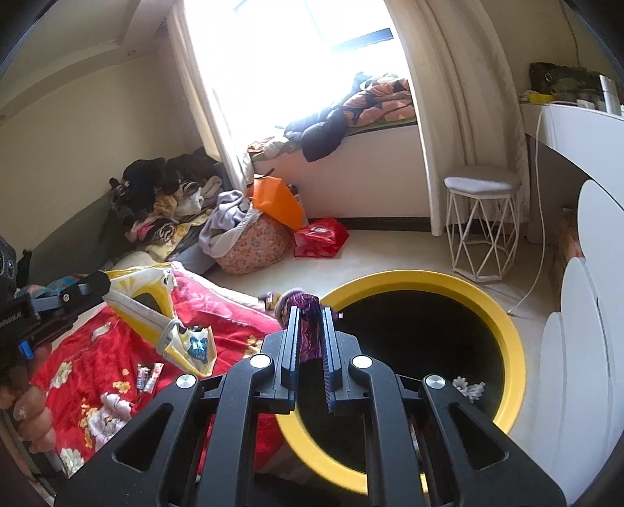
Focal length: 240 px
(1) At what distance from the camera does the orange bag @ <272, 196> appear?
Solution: 149.0 centimetres
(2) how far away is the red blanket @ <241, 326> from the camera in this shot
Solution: 36.3 centimetres
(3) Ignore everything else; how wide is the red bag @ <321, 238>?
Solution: 36.0 centimetres
